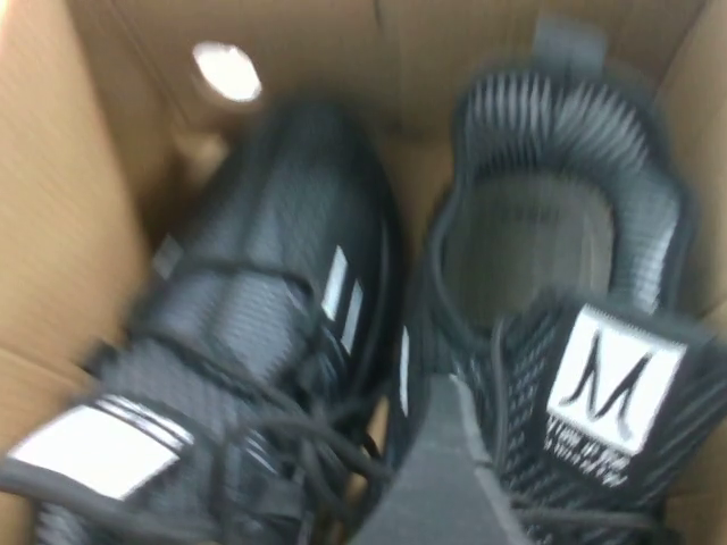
- pixel of the black knit sneaker: (261,342)
- nearer of the point at (411,145) and the point at (267,44): the point at (267,44)
- the point at (690,273) to the point at (193,59) dist: 20.2 cm
